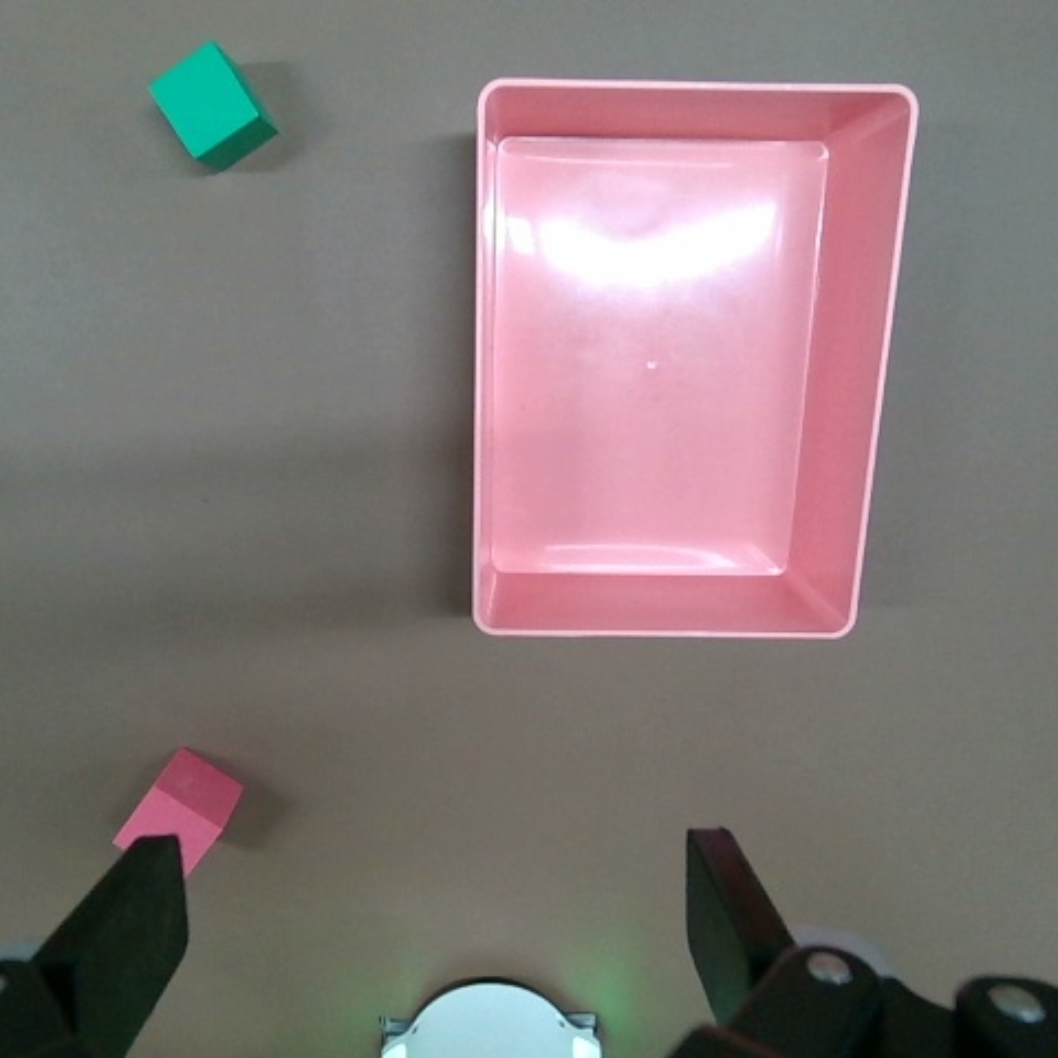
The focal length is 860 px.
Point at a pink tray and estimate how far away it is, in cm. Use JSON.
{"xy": [691, 241], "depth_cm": 56.6}
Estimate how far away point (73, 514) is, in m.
0.620
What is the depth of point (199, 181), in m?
0.562
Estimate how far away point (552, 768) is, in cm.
67.0
